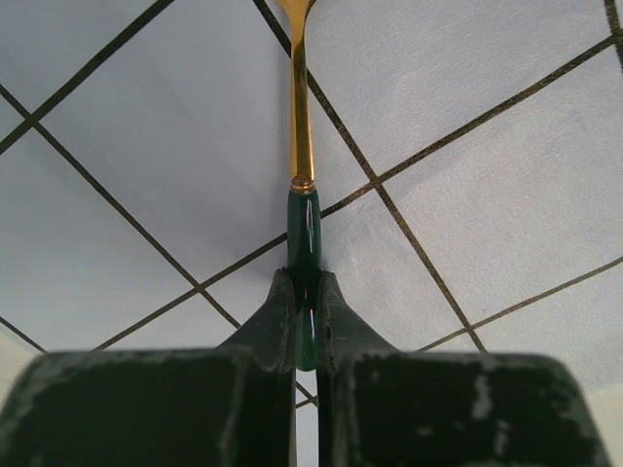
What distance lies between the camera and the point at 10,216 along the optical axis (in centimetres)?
14.1

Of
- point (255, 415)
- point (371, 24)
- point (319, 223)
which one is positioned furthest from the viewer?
point (319, 223)

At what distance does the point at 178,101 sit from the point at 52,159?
0.168ft

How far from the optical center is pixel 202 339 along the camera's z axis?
16.9cm

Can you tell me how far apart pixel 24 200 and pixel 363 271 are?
0.13 meters

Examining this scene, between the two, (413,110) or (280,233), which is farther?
(280,233)

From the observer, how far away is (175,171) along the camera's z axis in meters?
0.13

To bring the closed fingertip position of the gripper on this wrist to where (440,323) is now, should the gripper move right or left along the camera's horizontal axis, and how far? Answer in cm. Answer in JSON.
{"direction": "right", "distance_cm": 5.7}

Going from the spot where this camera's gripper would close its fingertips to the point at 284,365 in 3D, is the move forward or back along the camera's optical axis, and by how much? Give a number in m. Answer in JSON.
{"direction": "back", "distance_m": 0.068}

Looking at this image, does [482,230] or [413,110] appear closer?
[413,110]

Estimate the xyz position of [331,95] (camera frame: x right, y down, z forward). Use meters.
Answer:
(0.005, -0.044, 0.120)

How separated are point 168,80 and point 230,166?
0.03m

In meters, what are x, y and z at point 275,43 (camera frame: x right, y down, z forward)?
(-0.012, -0.057, 0.113)

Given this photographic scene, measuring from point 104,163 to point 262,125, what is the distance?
0.189 feet

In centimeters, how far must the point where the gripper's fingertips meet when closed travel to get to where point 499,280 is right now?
7.8

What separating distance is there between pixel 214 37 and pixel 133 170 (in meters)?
0.05

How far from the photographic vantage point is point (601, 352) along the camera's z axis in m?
0.17

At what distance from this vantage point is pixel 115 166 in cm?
13.2

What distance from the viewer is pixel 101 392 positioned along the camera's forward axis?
0.104 ft

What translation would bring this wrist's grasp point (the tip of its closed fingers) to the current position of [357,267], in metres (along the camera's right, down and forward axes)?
(0.019, -0.006, 0.001)

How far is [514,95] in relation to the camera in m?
0.12

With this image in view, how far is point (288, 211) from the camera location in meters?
0.13

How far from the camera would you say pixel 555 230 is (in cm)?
14.2

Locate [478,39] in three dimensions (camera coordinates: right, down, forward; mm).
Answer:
(49, -58, 112)

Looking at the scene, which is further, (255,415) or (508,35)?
(508,35)

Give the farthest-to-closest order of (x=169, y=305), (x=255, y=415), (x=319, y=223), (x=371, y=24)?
1. (x=169, y=305)
2. (x=319, y=223)
3. (x=371, y=24)
4. (x=255, y=415)
